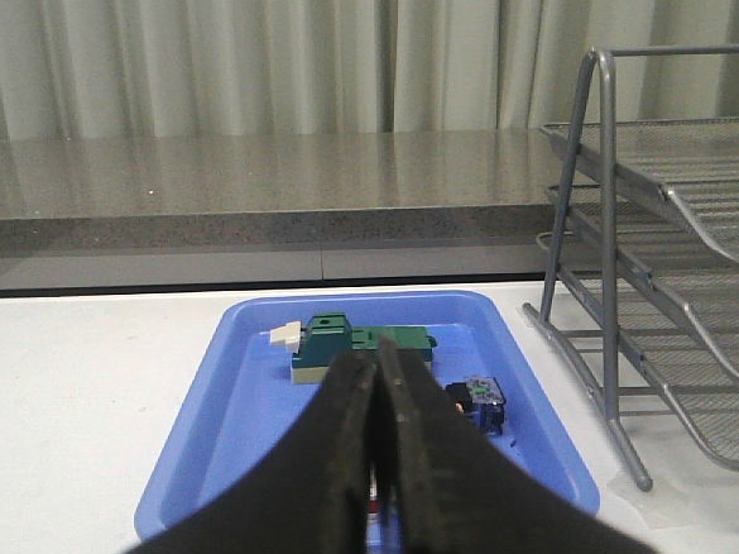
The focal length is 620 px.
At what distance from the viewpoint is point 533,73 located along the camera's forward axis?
1.201m

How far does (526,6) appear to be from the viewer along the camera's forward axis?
1.137 m

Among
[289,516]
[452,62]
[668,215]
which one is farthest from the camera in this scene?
[452,62]

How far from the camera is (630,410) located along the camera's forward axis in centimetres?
49.1

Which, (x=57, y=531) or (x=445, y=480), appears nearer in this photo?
(x=445, y=480)

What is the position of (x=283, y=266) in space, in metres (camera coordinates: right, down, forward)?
(-0.101, -0.013, 0.732)

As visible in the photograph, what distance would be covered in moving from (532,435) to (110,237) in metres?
0.512

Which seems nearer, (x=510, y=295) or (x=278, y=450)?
(x=278, y=450)

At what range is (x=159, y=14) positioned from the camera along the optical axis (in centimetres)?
113.8

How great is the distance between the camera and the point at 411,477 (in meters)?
0.075

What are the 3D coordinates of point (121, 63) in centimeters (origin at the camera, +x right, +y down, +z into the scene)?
(-47.8, -41.1, 119.1)

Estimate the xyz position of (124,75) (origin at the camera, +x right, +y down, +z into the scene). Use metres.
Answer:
(-0.476, -0.392, 1.199)

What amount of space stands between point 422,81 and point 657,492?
3.174ft

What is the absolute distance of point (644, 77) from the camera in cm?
120.5

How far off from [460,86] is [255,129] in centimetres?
41.5

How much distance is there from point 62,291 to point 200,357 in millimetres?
256

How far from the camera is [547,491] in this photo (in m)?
0.070

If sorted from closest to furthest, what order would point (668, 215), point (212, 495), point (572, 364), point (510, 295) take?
point (668, 215), point (212, 495), point (572, 364), point (510, 295)

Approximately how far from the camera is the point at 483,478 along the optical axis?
0.072 metres

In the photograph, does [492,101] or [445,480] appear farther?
[492,101]

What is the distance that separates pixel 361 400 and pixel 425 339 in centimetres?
45.2

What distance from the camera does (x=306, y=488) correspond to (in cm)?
7.1

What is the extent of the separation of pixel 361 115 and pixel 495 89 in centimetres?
27.0
